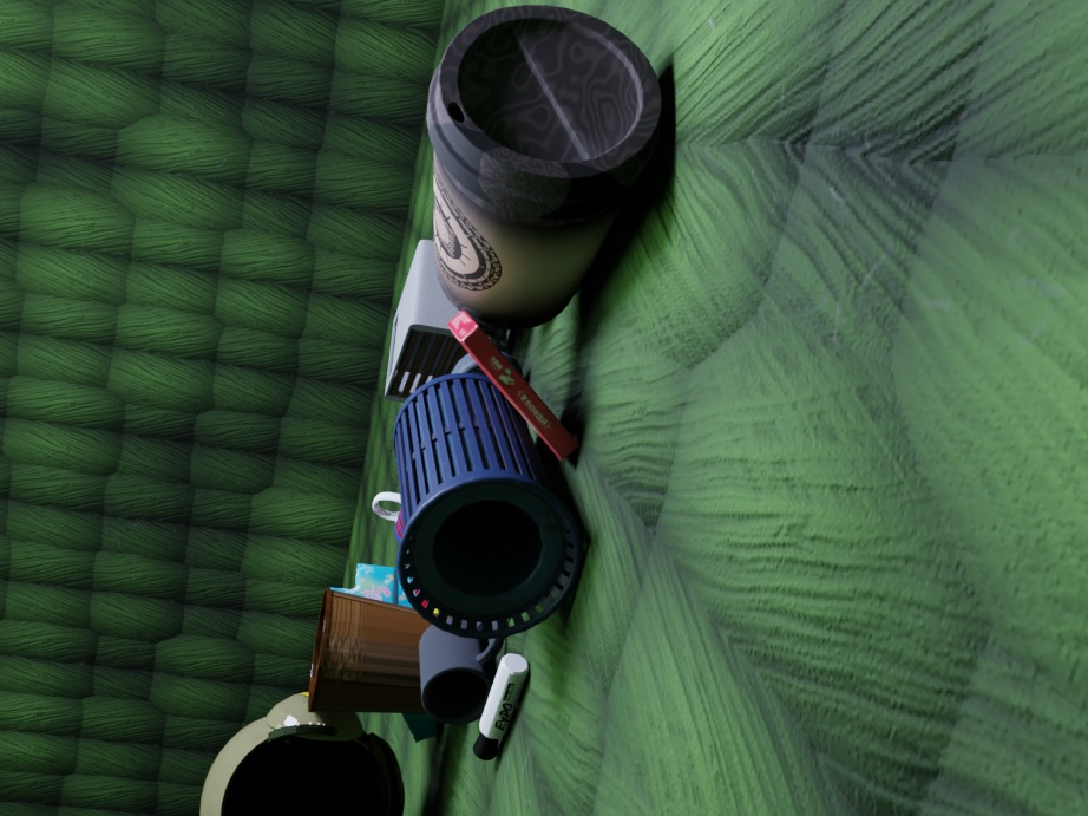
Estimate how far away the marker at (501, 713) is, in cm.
96.3
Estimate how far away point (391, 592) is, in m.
1.319
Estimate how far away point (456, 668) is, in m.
1.024
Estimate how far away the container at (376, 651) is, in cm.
117.4
